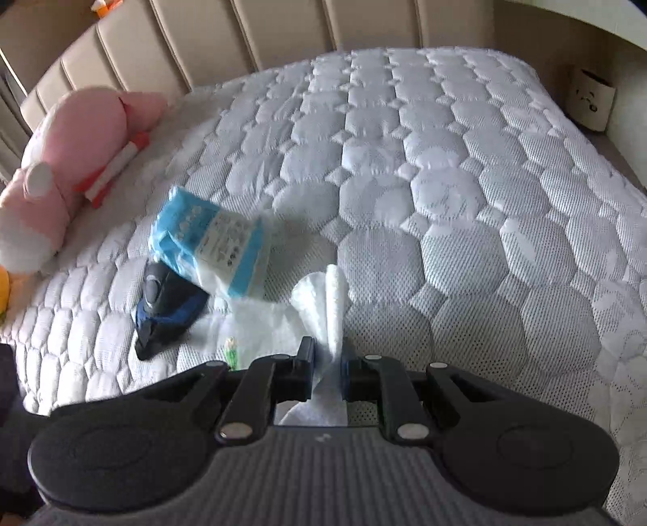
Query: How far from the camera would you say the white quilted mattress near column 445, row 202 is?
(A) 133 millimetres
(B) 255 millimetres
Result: B
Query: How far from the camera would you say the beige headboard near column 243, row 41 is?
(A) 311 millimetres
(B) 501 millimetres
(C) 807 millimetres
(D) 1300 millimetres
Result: B
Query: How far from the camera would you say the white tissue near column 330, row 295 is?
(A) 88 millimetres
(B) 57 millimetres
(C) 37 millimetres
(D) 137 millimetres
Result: D
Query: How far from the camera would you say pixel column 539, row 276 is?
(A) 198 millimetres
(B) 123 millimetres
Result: A
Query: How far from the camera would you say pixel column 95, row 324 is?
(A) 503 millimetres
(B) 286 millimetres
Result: B
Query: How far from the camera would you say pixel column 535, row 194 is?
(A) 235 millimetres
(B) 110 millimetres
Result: A
